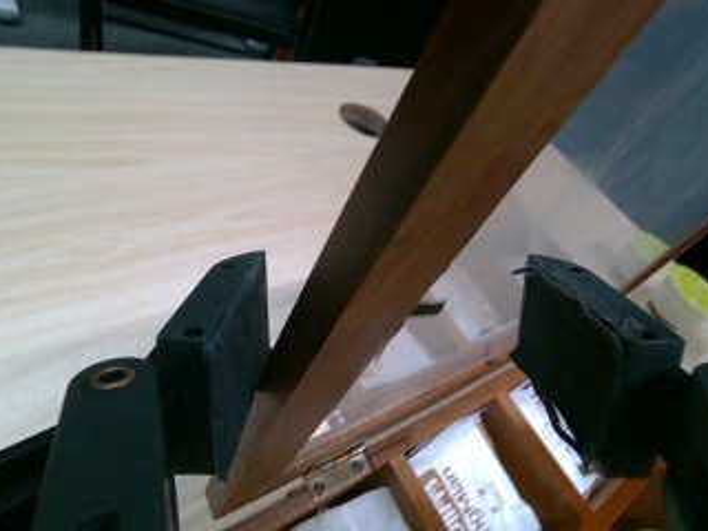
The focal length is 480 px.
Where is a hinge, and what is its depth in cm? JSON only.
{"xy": [335, 474], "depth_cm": 16.0}
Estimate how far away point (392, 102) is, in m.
0.466
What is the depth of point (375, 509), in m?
0.164
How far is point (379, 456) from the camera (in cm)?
16.9
